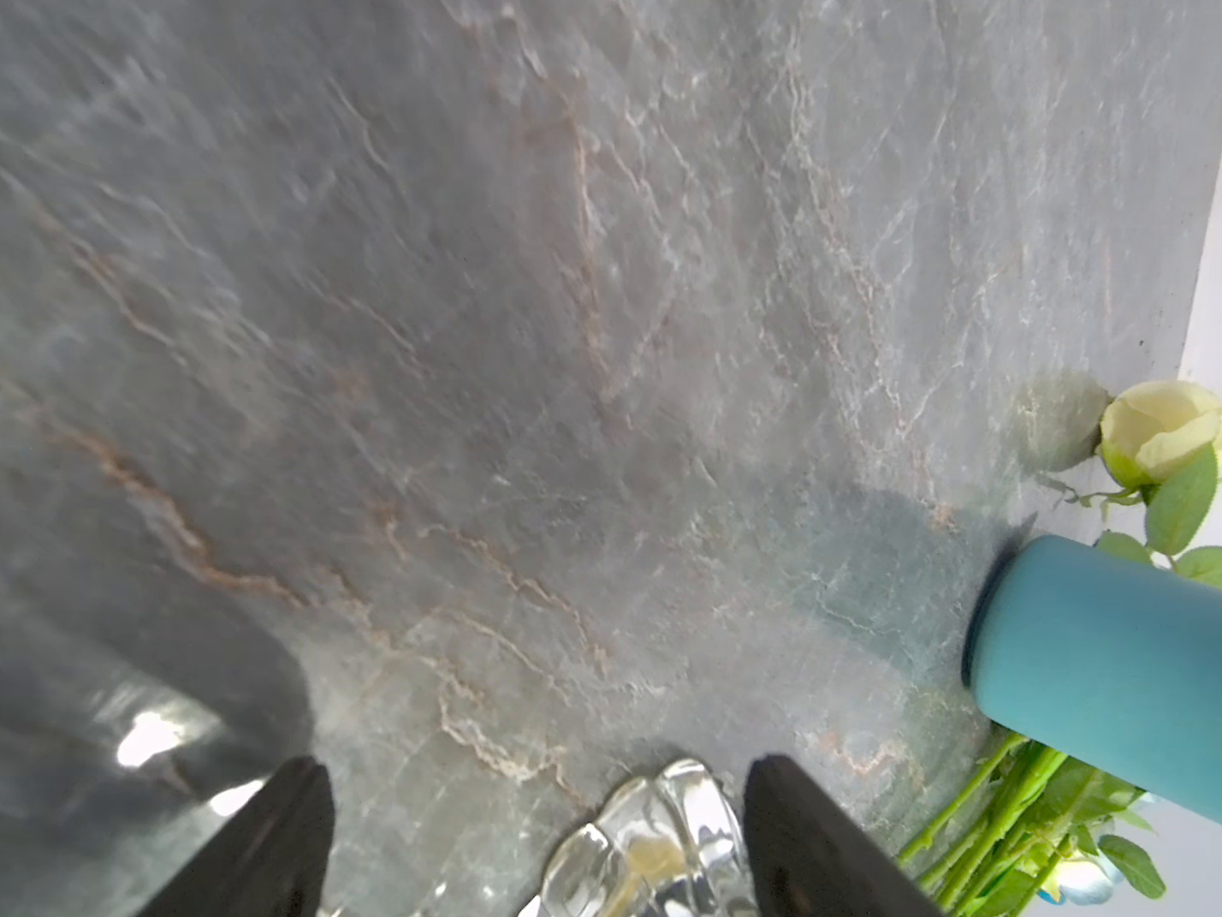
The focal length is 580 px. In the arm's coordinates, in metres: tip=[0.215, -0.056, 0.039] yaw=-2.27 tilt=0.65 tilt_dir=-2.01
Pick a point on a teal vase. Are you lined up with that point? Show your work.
Teal vase: at (1158, 665)
Spot straight below the gripper: (449, 691)
Error right in the image ~ 0.299 m
Error up in the image ~ -0.079 m (measured parallel to the ground, though from here the point appears above the landing spot)
Image right, in the arm's axes = (cos(yaw), sin(yaw)) = (cos(-2.27), sin(-2.27)) = (-0.644, -0.765)
Image up, in the arm's axes = (-sin(yaw), cos(yaw)) = (0.765, -0.644)
Move = error right * image right + error up * image up = 0.299 * (-0.644, -0.765) + (-0.079) * (0.765, -0.644) = (-0.253, -0.178) m
New position = tip + move = (0.215, -0.056) + (-0.253, -0.178) = (-0.038, -0.234) m
Length of the move = sqrt((-0.253)**2 + (-0.178)**2) = 0.309 m
Lined up (within 0.02 m)? 0.309 >= 0.02, so no
